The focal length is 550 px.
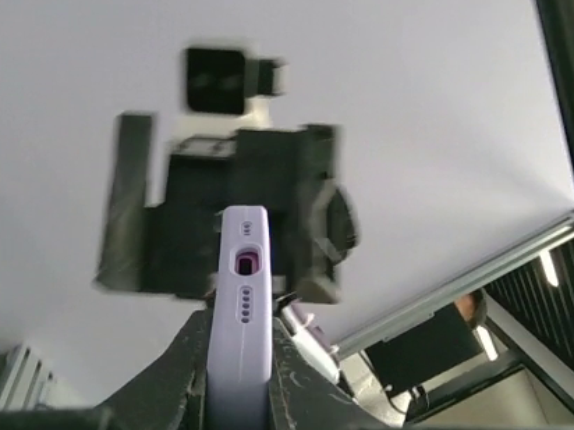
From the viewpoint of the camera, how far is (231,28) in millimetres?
745

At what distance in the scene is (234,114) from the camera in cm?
34.0

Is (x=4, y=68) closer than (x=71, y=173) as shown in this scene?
Yes

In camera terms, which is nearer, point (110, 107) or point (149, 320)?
point (110, 107)

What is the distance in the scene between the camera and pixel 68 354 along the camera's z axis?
2.868 ft

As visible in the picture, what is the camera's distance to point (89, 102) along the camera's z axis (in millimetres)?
741

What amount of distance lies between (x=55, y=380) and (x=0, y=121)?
0.43 meters

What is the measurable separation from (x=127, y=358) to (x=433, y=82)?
2.168 feet

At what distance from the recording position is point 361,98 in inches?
32.18

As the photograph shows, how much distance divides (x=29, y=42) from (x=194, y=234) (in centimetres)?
54.8

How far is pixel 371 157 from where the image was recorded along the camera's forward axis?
85.5 cm

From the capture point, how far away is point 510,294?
195.31 inches

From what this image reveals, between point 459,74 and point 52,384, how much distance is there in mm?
809

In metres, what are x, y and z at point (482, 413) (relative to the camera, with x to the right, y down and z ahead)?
(1.583, 1.620, 4.397)

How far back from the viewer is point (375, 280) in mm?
943

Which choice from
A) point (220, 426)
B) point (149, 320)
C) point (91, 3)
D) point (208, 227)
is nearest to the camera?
point (220, 426)

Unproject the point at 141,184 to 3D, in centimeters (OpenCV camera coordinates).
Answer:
(-7.3, -1.5, 26.9)

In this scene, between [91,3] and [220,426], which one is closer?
[220,426]

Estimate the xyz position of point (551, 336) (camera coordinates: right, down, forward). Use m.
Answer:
(2.205, 1.022, 4.623)

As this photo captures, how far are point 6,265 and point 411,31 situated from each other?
68.9 centimetres

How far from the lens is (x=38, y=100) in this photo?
726mm

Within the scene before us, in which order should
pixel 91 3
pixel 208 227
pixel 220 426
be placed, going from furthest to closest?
pixel 91 3 → pixel 208 227 → pixel 220 426

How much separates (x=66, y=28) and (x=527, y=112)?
687 millimetres
